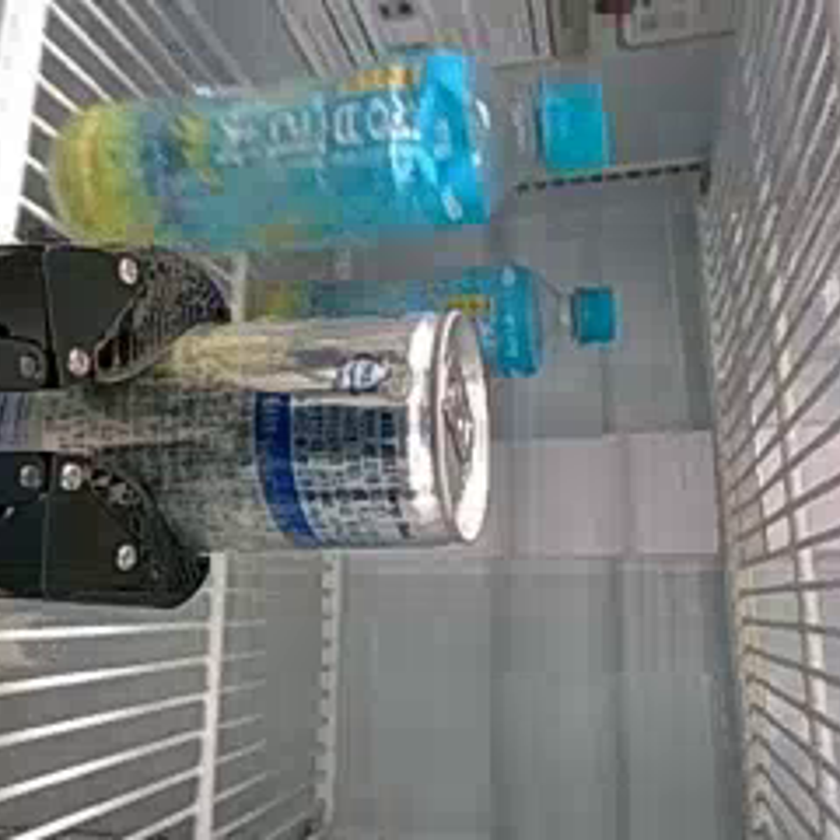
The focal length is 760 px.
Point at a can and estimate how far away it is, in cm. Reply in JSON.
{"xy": [295, 432], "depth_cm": 15.3}
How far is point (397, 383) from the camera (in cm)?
15.4
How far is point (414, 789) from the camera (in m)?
0.510
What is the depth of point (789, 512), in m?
0.332
